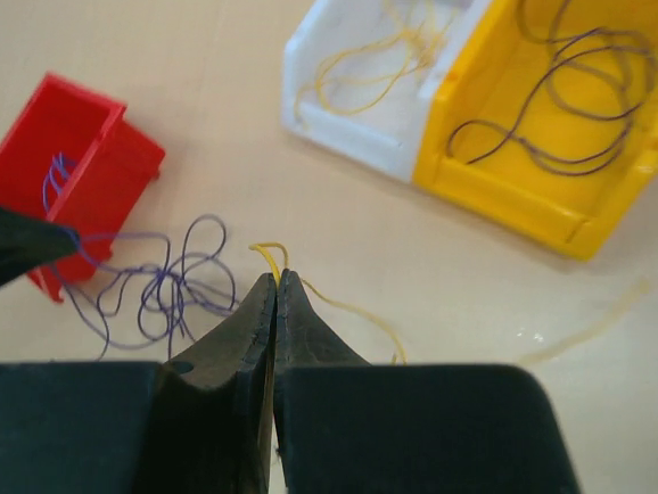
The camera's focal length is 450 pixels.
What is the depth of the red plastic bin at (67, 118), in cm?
40.7
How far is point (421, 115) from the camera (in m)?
0.286
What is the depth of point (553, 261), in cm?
29.6
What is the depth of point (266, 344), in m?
0.089
